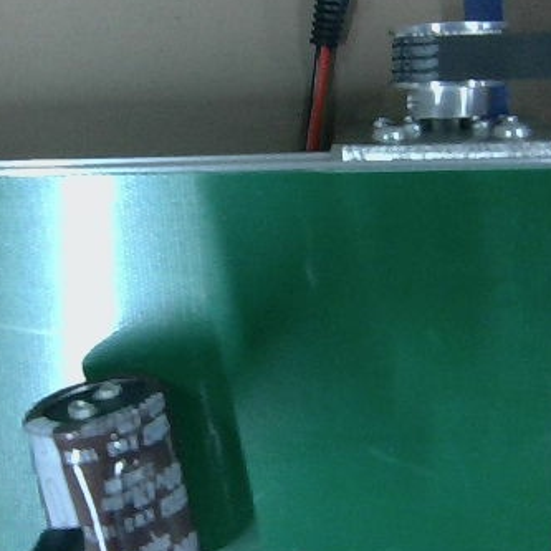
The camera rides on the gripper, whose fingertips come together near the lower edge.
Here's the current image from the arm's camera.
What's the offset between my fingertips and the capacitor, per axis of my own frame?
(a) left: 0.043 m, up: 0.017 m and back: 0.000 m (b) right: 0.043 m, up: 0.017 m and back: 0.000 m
(a)
